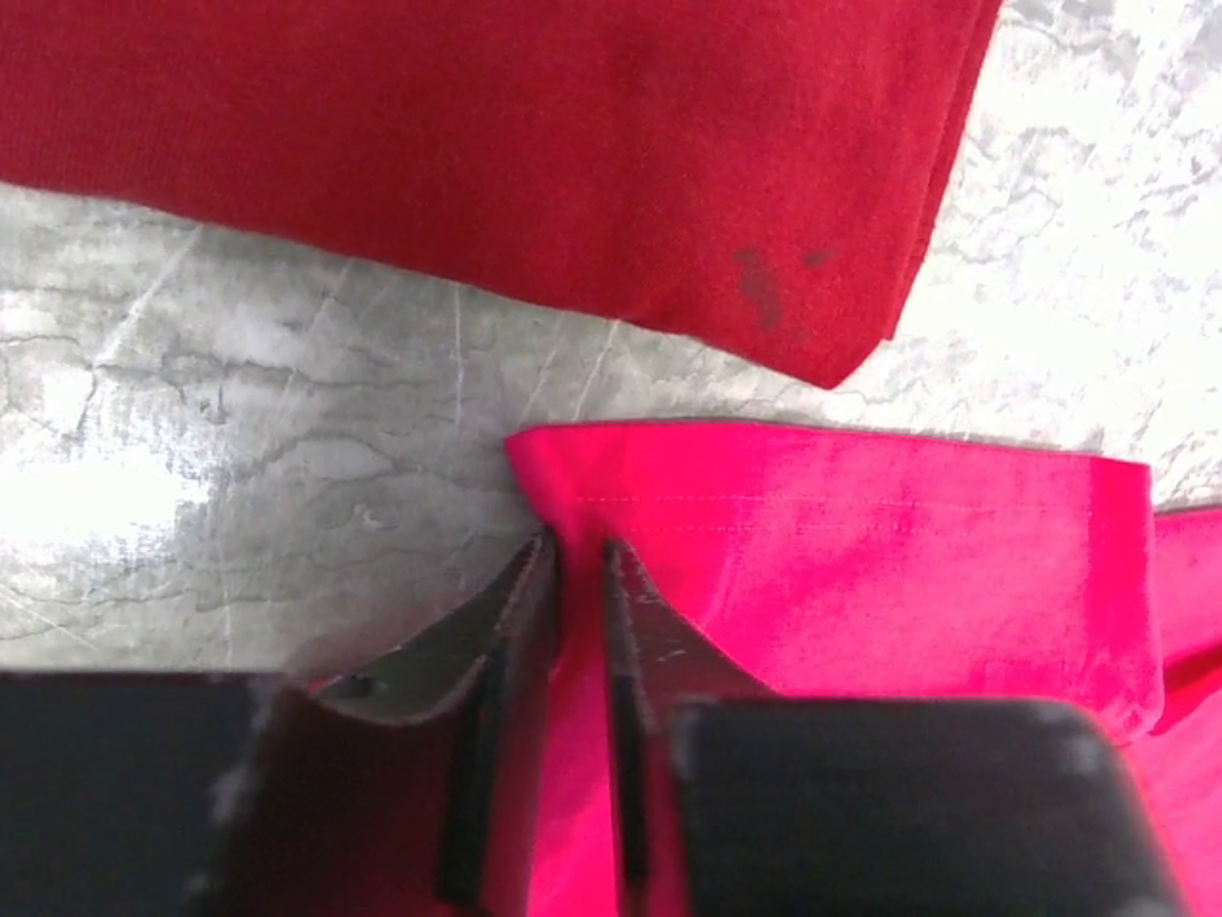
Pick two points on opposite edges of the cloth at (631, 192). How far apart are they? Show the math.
True span ≈ 14.9 cm
Edges: (67, 192), (942, 192)
Span in pixels = 942 - 67 = 875 px
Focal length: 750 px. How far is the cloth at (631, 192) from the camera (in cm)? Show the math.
Distance = focal length × true span / span in pixels = 750 × 14.9 / 875 = 12.8 cm
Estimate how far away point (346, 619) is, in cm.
14.6
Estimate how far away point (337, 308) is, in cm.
12.7
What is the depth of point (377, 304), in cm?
13.0
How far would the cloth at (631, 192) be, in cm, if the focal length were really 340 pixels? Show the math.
Distance = focal length × true span / span in pixels = 340 × 14.9 / 875 = 5.8 cm
